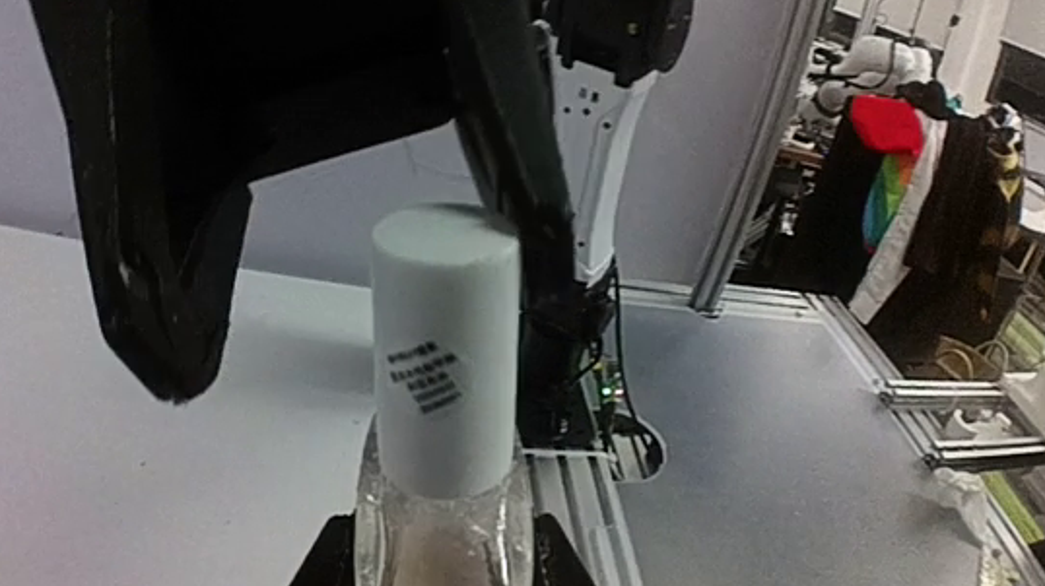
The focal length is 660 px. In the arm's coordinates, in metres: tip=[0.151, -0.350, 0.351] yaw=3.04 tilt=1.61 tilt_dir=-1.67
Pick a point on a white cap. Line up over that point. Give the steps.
White cap: at (447, 340)
Spot straight below the gripper: (450, 537)
Offset right in the picture ≈ -0.007 m
Offset up in the picture ≈ -0.011 m (measured in the arm's xy plane; from this camera angle, the point appears above the landing spot)
Picture right, in the arm's axes = (cos(yaw), sin(yaw)) = (cos(3.04), sin(3.04)) = (-0.995, 0.101)
Picture up, in the arm's axes = (-sin(yaw), cos(yaw)) = (-0.101, -0.995)
Move = offset right · picture right + offset up · picture up = -0.007 · (-0.995, 0.101) + (-0.011) · (-0.101, -0.995) = (0.008, 0.010) m
Goal = tip + move = (0.151, -0.350) + (0.008, 0.010) = (0.159, -0.340) m
Distance to move = √(0.008² + 0.010²) = 0.013 m
Already lined up (within 0.02 m)? 0.013 < 0.02, so yes
